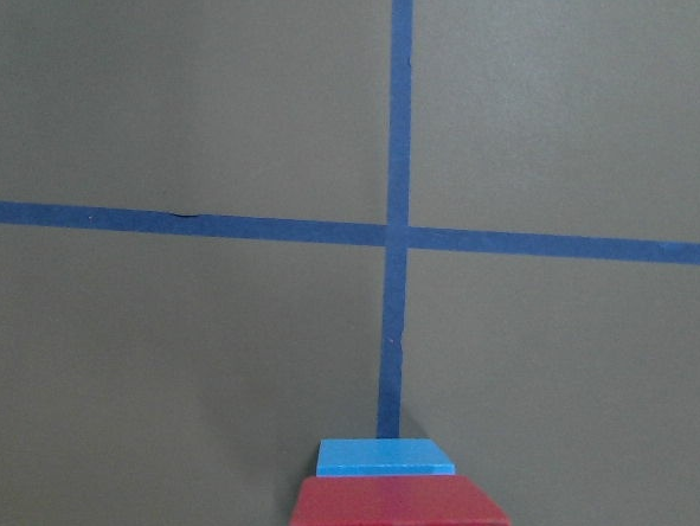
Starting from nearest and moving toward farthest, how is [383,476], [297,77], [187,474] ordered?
[383,476] → [187,474] → [297,77]

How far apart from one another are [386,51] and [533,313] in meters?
0.14

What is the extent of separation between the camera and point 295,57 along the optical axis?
0.847 feet

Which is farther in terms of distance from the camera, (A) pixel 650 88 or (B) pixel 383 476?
(A) pixel 650 88

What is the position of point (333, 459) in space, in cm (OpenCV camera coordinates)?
(-0.6, 7.2, 20.1)

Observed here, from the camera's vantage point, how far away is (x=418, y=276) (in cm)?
24.8

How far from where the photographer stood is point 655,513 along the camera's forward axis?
0.783 feet

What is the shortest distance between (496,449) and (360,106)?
0.17m

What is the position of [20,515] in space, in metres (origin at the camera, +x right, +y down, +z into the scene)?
(-0.139, 0.107, 0.231)

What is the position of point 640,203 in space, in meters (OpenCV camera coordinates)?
(0.135, -0.028, 0.255)

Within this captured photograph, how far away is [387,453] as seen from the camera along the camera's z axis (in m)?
0.21

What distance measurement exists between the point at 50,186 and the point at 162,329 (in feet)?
0.27

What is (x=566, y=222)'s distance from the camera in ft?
0.83

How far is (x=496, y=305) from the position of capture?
247 mm

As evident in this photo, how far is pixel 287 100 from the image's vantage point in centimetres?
25.6

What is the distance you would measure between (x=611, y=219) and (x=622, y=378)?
0.07m

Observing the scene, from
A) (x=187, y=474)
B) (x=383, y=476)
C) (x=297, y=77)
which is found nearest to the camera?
(x=383, y=476)

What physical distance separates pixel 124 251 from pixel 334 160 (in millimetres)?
102

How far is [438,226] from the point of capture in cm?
25.1

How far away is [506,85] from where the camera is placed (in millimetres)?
259

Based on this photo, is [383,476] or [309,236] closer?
[383,476]

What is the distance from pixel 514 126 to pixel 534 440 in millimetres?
143

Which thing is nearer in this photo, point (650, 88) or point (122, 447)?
point (122, 447)
